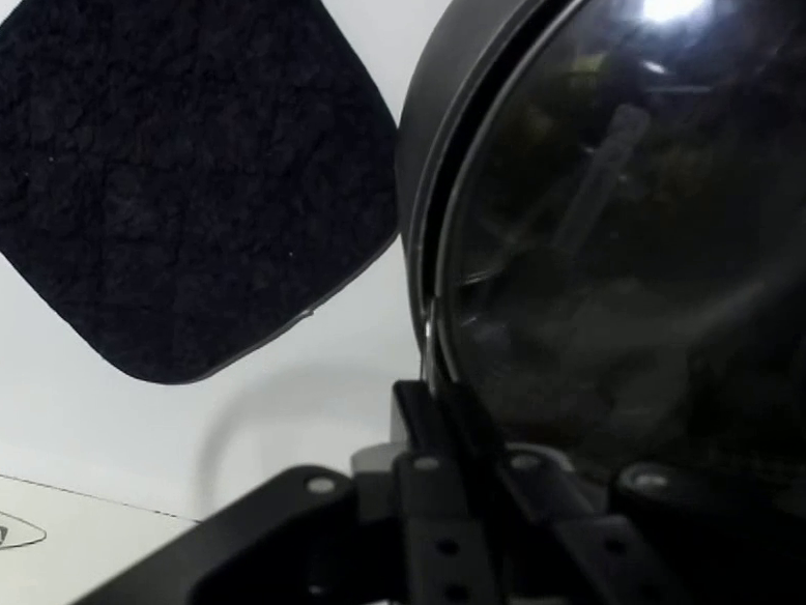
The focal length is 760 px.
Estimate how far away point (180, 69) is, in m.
0.28
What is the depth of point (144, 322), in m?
0.33
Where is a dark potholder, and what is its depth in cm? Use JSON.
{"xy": [168, 130], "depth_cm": 28.9}
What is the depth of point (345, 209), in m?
0.30
